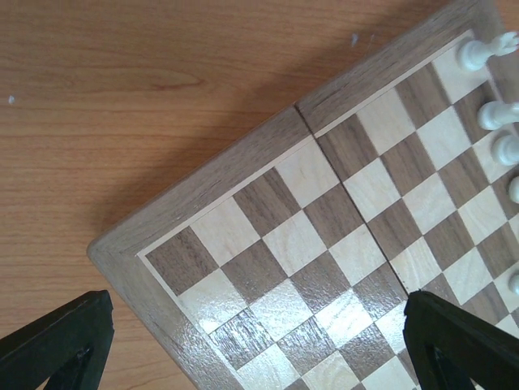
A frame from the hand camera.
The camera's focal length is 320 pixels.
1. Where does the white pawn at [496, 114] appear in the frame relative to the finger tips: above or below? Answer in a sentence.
In the frame, the white pawn at [496, 114] is above the finger tips.
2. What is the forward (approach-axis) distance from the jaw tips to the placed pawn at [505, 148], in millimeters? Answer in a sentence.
The placed pawn at [505, 148] lies ahead of the gripper tips, along the gripper axis, by 124 mm.
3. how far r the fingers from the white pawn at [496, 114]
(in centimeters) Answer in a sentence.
Right now, the white pawn at [496, 114] is 19.5 cm from the gripper tips.
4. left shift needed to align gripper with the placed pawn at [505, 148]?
no
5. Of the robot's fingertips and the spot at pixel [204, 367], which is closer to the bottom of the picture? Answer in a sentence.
The spot at pixel [204, 367] is nearer the bottom of the picture than the robot's fingertips.
